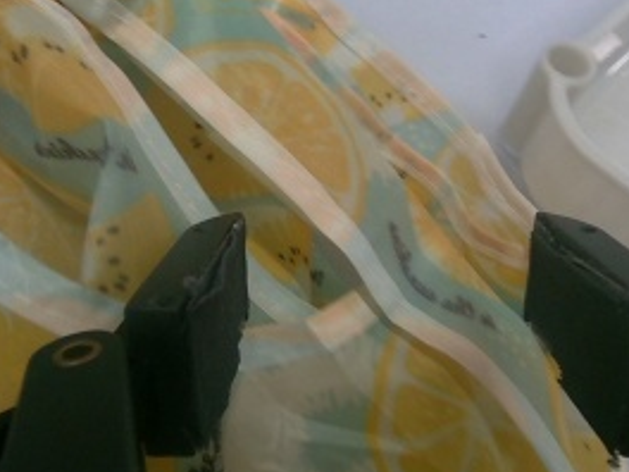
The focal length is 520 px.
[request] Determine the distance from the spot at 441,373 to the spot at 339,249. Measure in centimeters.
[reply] 3cm
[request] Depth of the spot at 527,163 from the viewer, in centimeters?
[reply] 16cm
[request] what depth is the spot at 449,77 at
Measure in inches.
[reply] 8in
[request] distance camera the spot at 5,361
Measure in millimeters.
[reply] 67mm
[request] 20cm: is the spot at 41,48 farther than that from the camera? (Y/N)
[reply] N
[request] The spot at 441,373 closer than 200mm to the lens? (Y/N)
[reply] Y
